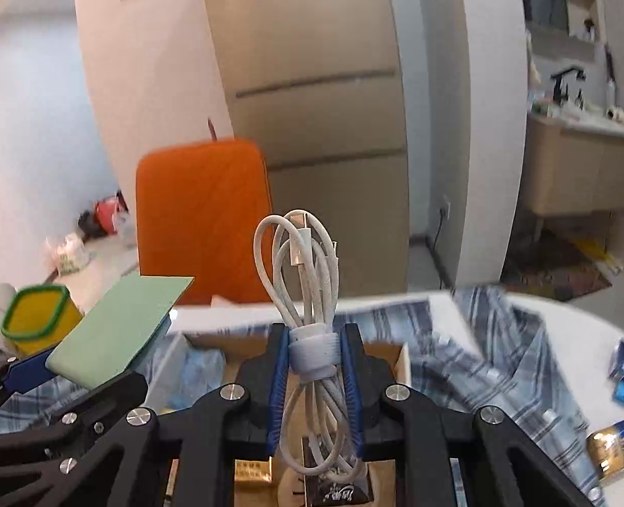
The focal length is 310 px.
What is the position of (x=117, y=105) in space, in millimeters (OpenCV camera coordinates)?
(-997, -754, 1235)

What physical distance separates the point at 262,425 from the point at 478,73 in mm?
1082

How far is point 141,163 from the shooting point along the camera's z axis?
584 mm

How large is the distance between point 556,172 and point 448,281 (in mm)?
692

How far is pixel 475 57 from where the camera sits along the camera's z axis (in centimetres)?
74.2

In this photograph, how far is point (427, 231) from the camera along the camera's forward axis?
5.304 ft

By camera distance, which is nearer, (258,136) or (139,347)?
(139,347)

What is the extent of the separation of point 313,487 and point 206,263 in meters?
0.51

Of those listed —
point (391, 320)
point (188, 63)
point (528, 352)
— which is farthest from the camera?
point (188, 63)

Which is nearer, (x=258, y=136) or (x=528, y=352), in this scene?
(x=528, y=352)

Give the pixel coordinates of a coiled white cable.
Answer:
[309,265]

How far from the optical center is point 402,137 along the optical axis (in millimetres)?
854

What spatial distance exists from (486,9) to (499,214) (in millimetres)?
766

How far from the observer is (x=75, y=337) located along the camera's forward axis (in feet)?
0.47

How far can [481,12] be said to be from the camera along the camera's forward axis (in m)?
0.65

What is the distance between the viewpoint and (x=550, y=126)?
2.682 feet

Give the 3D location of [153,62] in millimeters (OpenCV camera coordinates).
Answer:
(-748, -894, 1125)

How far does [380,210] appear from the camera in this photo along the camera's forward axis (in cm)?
99.3

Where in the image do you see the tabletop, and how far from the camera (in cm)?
(568, 314), 29.5 cm
